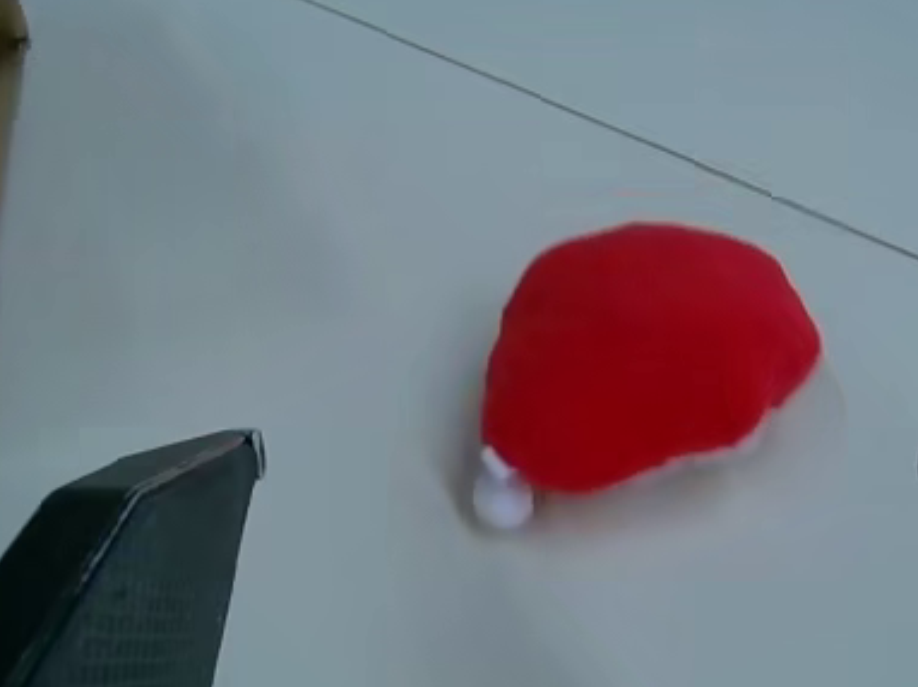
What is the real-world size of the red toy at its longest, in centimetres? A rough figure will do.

7

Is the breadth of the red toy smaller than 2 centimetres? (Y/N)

N

